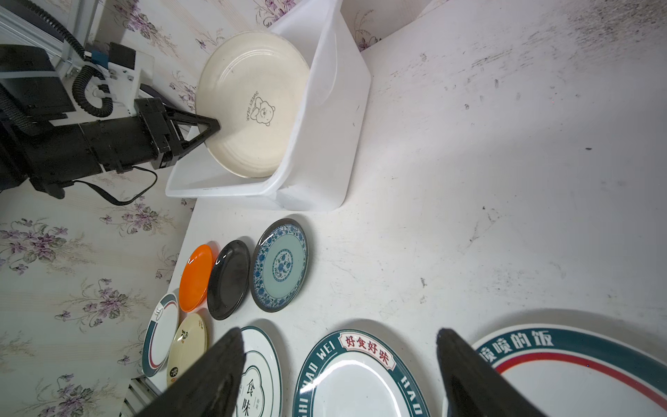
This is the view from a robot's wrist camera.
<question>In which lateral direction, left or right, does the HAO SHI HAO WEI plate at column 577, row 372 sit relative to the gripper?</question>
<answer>right</answer>
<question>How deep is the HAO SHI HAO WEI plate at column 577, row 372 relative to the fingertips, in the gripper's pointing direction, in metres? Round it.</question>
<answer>about 0.05 m</answer>
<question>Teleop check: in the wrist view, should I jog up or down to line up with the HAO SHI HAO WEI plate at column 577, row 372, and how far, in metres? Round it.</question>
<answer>0.10 m down</answer>
